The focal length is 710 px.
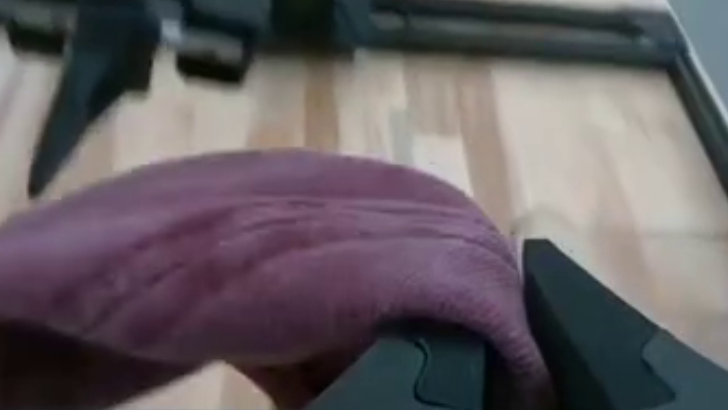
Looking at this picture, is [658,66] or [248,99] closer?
[248,99]

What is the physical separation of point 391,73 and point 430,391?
585mm

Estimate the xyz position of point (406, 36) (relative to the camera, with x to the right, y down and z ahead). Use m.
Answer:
(0.041, -0.157, 0.648)

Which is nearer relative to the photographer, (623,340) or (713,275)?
(623,340)

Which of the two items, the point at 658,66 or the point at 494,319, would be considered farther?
the point at 658,66

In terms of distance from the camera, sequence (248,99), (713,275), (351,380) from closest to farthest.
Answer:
(351,380) → (713,275) → (248,99)

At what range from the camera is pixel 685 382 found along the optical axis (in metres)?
0.062

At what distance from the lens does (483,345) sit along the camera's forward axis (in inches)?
2.89

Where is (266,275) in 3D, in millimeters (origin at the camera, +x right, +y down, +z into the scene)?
(-13, 9, 97)

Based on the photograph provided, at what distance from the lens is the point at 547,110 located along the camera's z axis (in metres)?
0.622

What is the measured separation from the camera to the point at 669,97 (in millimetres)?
651

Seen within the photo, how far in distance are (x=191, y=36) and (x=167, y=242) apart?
236 millimetres

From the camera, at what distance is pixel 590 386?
6.5cm

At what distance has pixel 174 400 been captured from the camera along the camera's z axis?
0.430 meters

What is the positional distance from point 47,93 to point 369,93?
254mm

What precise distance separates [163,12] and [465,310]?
268 mm

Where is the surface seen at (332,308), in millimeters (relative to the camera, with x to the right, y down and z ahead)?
(-4, 13, 91)

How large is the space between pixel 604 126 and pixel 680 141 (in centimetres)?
7.2

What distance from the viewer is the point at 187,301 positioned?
10.1 cm

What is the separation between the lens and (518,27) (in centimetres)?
67.5

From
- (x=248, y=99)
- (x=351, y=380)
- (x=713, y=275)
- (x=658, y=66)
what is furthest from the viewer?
(x=658, y=66)

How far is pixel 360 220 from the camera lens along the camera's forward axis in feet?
0.336

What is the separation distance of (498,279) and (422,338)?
2.0 centimetres
